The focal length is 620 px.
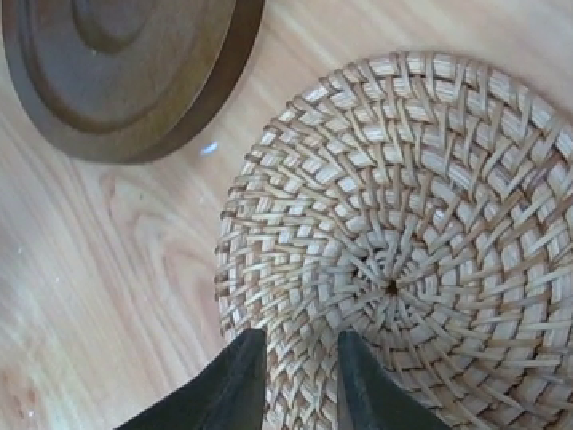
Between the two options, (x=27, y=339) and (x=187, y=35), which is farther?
(x=27, y=339)

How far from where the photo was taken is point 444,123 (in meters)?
0.138

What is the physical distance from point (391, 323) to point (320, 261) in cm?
2.5

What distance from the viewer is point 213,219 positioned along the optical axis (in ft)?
0.607

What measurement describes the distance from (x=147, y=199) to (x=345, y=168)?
7.7 centimetres

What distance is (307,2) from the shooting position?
0.543ft

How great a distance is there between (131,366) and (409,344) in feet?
0.345

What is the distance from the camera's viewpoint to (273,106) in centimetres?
17.2

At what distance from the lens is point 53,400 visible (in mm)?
233

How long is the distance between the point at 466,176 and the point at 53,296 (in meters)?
0.163

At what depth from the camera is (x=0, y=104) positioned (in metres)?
0.251

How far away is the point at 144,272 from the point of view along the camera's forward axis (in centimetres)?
20.3

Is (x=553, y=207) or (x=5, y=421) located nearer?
(x=553, y=207)

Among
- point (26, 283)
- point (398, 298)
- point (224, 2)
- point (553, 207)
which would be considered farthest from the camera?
point (26, 283)

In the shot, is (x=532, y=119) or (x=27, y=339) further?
(x=27, y=339)

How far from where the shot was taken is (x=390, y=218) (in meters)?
0.145

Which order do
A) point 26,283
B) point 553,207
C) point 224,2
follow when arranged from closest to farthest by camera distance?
point 553,207 < point 224,2 < point 26,283

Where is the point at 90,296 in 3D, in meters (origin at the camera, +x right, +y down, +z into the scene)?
(-0.068, 0.029, 0.219)

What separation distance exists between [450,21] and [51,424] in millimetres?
198

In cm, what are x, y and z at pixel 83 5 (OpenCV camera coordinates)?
(-6.5, -6.7, 20.9)

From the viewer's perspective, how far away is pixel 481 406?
13.1 cm

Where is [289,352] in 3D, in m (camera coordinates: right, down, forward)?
(0.001, 0.036, 0.163)
